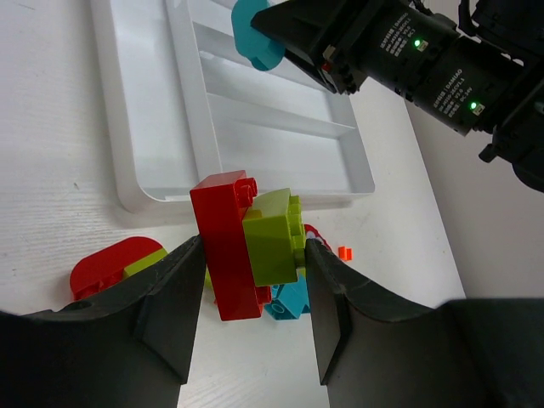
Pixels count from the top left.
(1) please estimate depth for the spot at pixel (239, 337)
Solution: Approx. 299 mm
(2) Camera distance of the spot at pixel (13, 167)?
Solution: Approx. 221 mm
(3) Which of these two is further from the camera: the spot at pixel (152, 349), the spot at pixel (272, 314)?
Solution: The spot at pixel (272, 314)
